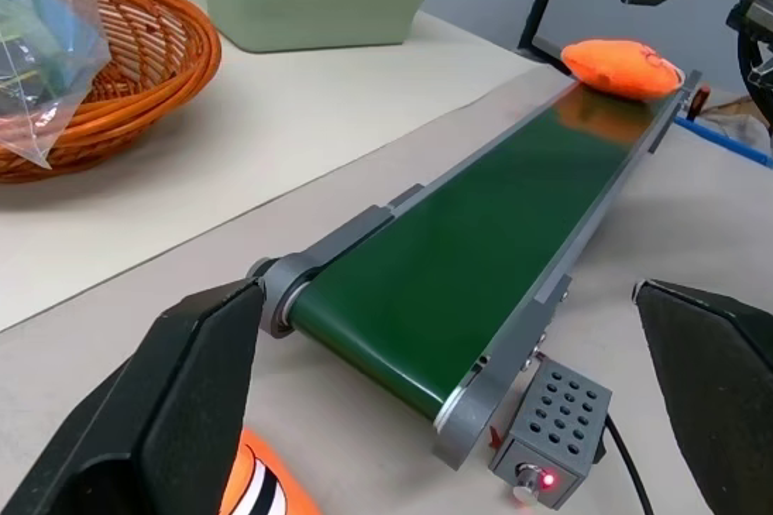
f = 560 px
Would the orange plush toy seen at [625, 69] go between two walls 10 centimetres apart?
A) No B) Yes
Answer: B)
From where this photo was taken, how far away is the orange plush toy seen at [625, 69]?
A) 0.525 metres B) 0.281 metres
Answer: A)
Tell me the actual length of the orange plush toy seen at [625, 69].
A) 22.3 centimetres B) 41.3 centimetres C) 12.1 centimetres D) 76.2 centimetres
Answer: C)
